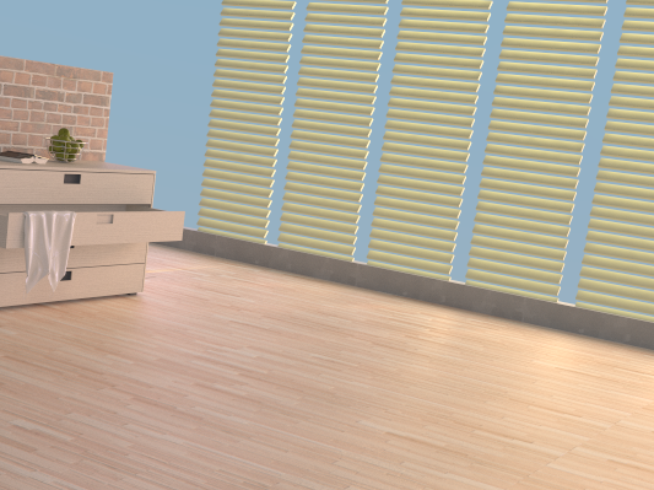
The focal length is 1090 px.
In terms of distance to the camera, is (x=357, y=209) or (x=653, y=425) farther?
(x=357, y=209)

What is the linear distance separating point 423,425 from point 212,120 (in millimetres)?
3905

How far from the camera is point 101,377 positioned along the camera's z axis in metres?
3.65

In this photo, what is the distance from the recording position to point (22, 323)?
14.2 feet

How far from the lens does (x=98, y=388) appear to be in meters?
3.50

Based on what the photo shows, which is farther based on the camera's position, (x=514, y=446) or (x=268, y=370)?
(x=268, y=370)

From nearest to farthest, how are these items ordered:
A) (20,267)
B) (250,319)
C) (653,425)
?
(653,425) < (20,267) < (250,319)

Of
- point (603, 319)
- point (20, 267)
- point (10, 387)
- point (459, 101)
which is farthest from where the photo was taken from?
point (459, 101)

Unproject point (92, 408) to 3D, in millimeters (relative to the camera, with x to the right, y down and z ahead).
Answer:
(-716, 498, 3273)

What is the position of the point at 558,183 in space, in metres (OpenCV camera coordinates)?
(1.24, -0.33, 5.93)

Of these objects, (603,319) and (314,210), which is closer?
(603,319)

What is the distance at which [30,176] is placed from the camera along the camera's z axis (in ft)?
14.8

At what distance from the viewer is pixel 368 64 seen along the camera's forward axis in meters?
6.50

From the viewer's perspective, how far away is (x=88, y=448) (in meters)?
2.89

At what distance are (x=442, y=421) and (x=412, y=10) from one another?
3.30 metres

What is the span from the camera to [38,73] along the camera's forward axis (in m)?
5.08

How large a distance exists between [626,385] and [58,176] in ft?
8.51

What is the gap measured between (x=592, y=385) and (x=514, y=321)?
1426mm

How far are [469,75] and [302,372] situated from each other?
8.71 feet

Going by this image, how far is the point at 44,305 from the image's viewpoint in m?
4.74

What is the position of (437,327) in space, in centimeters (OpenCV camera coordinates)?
(55, 42, 550)

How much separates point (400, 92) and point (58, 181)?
95.1 inches

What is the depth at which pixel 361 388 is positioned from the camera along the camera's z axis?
3990mm
